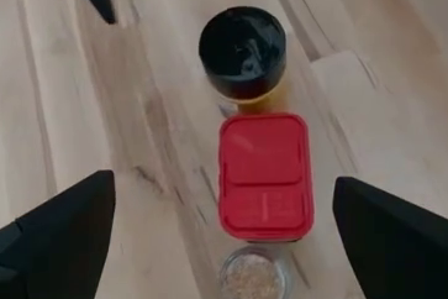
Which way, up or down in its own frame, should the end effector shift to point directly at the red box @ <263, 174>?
down
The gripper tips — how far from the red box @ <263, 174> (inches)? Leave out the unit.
4.1
